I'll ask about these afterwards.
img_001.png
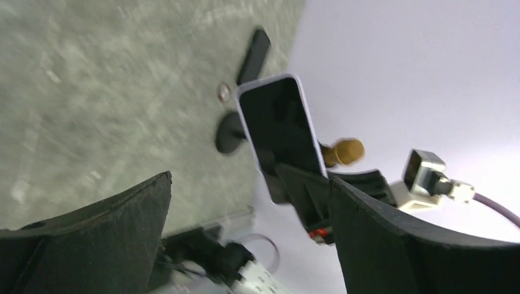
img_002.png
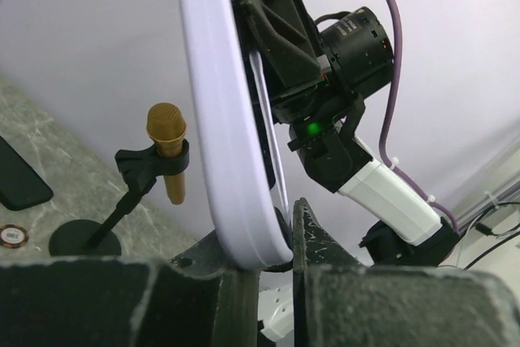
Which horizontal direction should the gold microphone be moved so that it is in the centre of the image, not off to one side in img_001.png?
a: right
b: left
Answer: b
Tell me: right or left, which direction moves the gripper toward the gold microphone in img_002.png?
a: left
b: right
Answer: a
